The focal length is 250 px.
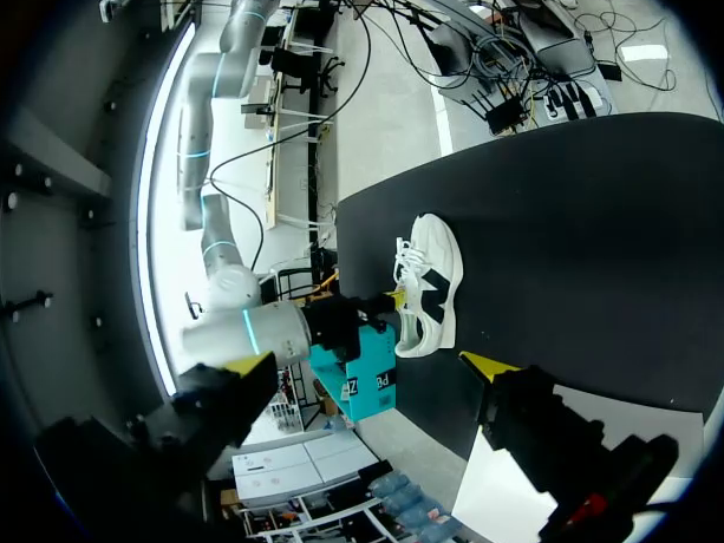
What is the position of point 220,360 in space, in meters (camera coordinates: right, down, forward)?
(-0.186, 0.117, 0.274)

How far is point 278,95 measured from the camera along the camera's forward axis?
8.289 ft

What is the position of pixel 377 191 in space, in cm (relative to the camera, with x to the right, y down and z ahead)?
(4.5, -23.3, 70.1)

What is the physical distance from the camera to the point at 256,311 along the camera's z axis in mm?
325

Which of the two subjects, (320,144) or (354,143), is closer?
(354,143)

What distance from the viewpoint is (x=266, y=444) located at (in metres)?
2.613

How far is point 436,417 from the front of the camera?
0.546 metres

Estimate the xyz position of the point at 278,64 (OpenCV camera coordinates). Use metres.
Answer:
(-1.004, -2.459, 2.057)

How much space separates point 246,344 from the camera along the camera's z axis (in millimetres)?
290

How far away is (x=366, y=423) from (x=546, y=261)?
10.259 feet

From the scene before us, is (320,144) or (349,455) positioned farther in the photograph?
(320,144)

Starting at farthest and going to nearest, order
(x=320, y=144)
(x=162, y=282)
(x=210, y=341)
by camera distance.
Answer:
1. (x=320, y=144)
2. (x=162, y=282)
3. (x=210, y=341)

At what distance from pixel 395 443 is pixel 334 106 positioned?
4.069 meters

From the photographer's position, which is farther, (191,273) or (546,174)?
(191,273)

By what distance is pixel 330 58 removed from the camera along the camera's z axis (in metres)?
2.474

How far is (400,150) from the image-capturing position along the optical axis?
172.2cm

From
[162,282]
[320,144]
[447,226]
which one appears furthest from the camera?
[320,144]

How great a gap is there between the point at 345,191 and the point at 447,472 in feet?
9.693

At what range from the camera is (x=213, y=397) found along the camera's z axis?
0.199 ft

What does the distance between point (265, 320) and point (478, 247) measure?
375 millimetres

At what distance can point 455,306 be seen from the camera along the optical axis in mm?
481

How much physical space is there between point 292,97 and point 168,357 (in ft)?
13.800

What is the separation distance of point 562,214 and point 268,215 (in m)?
3.185
